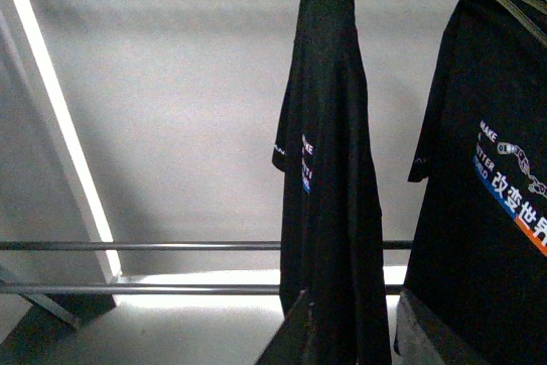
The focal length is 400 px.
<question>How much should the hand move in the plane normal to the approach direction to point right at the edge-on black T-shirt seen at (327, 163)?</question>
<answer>0.1 inches to the right, then 2.5 inches down</answer>
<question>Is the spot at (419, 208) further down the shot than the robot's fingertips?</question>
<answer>no</answer>
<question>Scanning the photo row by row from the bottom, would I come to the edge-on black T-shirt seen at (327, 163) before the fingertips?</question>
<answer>no</answer>
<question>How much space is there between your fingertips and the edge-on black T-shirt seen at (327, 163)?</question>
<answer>approx. 9.4 inches</answer>
